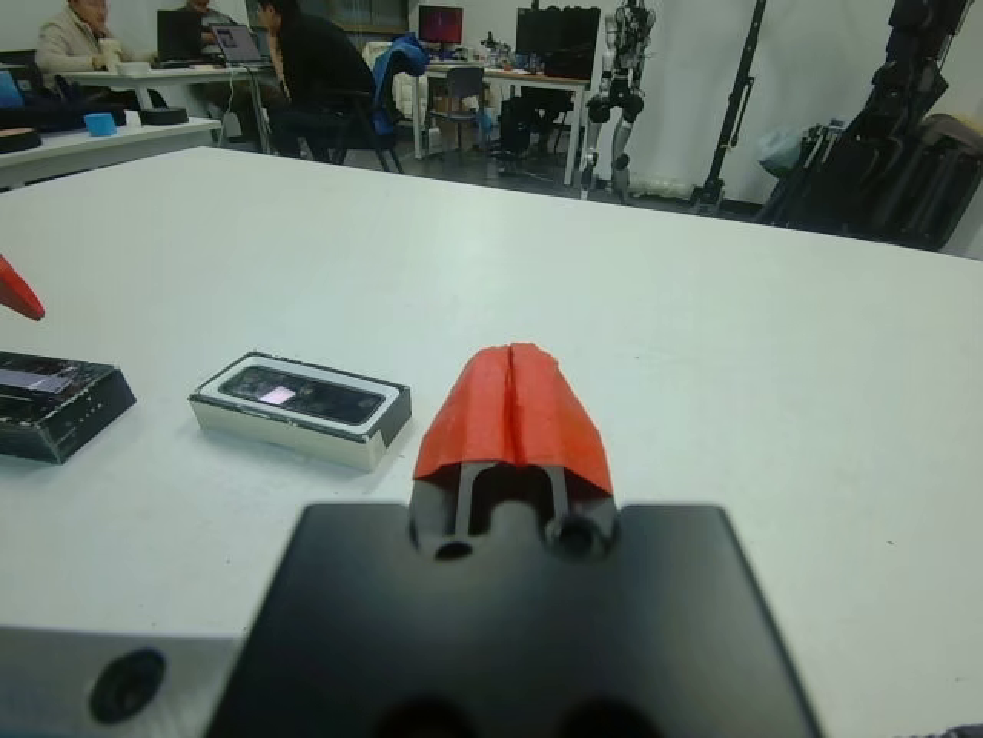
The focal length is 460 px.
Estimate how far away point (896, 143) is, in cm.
151.9
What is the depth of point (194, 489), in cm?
21.9
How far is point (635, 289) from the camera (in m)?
0.428
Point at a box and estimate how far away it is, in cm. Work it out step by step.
Position in the image: (303, 406)
Opposite edges: (203, 385), (399, 431)
Size in pixels = √((399 − 203)² + (431 − 385)²) = 201 px
Physical size ≈ 10.9 cm
Distance = focal length × physical size / size in pixels = 460 × 10.9 / 201 = 24.9 cm
